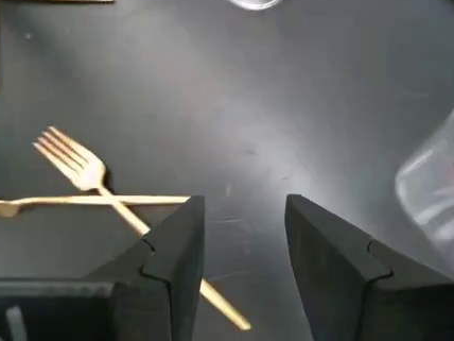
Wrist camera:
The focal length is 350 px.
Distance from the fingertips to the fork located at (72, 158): 23 cm.
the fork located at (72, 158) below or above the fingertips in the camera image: Above.
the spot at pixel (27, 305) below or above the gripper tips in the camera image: Below.
